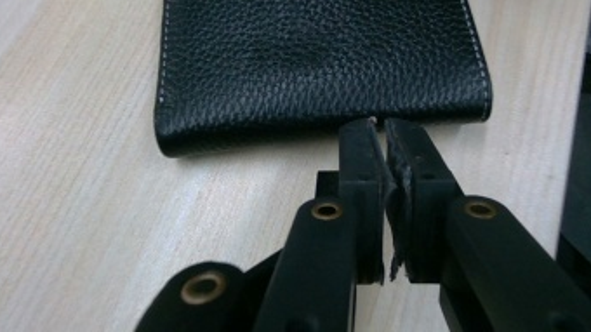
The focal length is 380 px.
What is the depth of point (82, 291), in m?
0.11
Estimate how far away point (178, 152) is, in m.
0.10
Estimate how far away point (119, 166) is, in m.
0.12
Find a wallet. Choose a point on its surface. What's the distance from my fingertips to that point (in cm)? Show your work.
Where the fingertips would meet: at (381, 148), depth ≈ 11.4 cm
Wallet: at (320, 33), depth ≈ 11.5 cm
Ahead = object depth - fingertip depth = 11.5 - 11.4 = 0.1 cm
Right of the fingertips ≈ -1.8 cm
Down from the fingertips ≈ -3.5 cm
Distance = √(ahead² + right² + down²) = √(0.1² + (-1.8)² + (-3.5)²) = 3.9 cm
